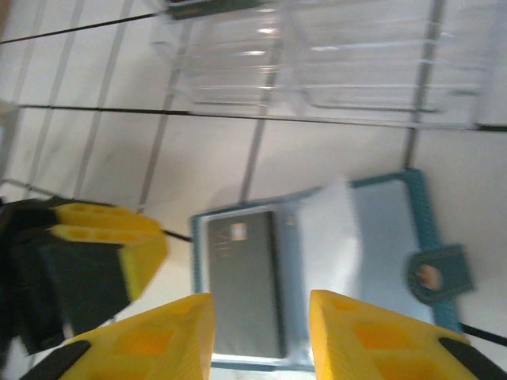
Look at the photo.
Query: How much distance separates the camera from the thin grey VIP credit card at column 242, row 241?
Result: Around 20.5 cm.
